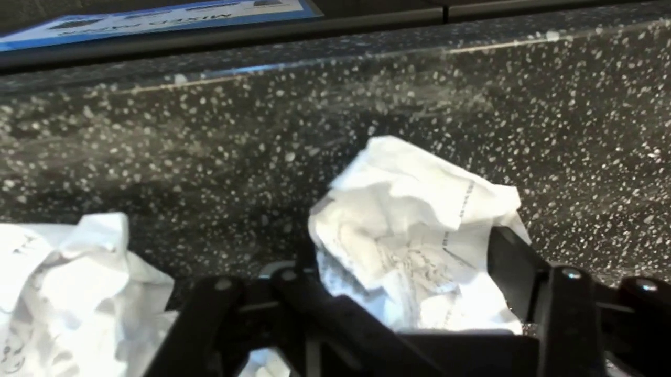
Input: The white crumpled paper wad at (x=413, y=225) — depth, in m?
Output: 0.143m
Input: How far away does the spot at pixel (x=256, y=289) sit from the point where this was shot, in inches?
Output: 4.7in
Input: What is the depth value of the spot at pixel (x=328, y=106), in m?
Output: 0.132m
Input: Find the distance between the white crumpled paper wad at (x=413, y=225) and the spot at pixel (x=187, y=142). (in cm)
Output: 8.6cm
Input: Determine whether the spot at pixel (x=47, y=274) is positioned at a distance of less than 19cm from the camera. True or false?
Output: True
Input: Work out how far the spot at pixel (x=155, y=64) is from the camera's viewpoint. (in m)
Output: 0.137m
